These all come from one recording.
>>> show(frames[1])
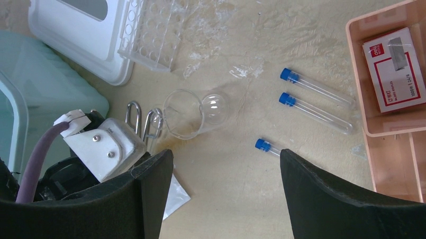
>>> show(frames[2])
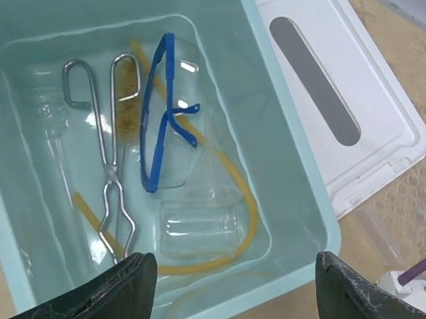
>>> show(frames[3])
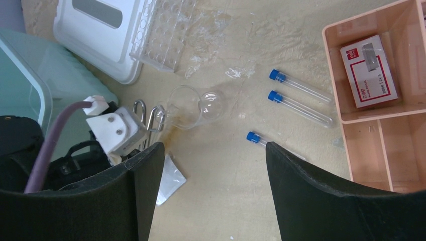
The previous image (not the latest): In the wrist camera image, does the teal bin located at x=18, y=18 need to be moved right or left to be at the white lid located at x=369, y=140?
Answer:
right
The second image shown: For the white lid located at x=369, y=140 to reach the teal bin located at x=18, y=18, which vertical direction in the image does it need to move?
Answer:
up
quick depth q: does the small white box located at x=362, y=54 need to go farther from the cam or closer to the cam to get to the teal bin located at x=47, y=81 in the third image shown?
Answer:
farther
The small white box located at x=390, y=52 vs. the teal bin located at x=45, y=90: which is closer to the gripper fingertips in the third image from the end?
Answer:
the small white box
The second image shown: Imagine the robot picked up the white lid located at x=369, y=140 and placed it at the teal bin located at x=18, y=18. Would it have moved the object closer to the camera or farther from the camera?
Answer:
closer
